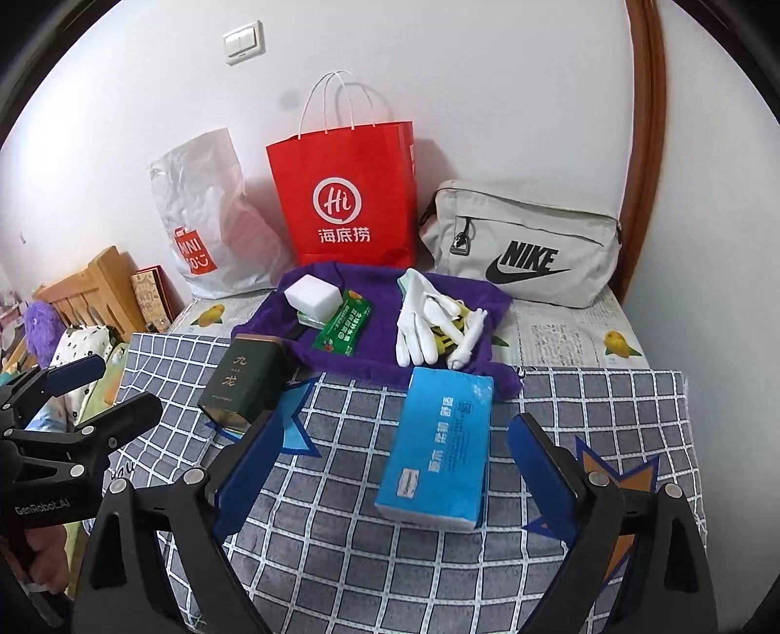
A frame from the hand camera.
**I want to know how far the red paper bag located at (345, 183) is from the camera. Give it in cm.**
Approx. 43.2 cm.

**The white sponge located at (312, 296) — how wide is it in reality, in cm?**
Approx. 5.5 cm.

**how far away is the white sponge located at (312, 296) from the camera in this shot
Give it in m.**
Approx. 0.414 m.

